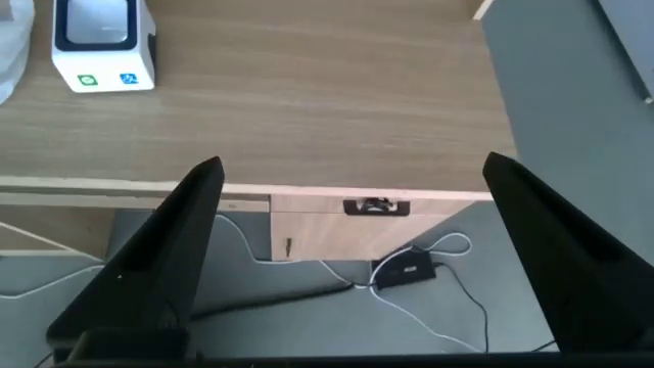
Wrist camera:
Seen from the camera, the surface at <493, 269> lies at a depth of 129.4 cm.
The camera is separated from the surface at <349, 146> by 45.4 cm.
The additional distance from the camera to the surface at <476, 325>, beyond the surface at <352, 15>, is 67.9 cm.
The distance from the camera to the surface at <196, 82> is 44.2 cm.
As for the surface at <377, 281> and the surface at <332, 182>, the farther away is the surface at <377, 281>.
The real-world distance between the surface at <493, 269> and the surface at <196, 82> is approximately 127.5 cm.
